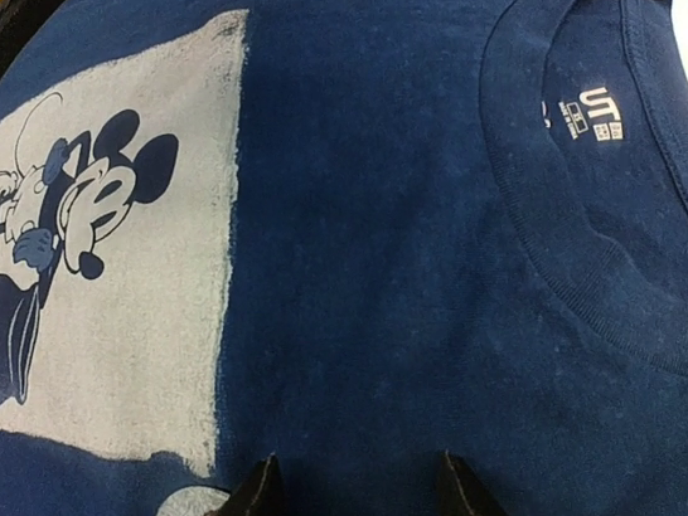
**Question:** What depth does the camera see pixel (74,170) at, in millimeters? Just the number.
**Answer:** 157

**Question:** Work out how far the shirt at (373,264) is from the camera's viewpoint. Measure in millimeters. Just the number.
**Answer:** 113

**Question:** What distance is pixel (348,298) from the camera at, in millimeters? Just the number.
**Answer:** 111

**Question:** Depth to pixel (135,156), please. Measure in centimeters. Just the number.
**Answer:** 15.0

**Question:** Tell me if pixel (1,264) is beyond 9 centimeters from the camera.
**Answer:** yes

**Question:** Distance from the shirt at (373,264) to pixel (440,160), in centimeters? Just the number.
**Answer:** 3.6

